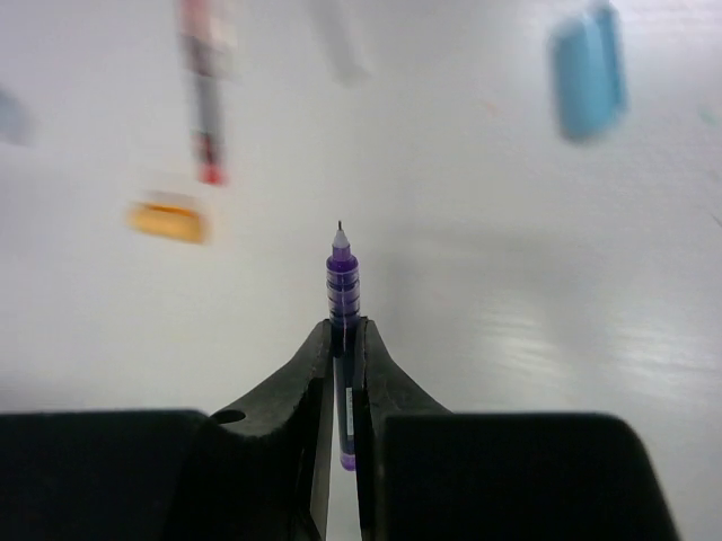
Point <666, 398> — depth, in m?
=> 0.202
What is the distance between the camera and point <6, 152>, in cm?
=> 32.6
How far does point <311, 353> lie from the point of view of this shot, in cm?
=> 11.2
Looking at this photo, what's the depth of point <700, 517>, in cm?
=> 20.9
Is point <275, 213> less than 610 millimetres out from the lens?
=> yes
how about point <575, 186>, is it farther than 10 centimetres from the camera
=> yes
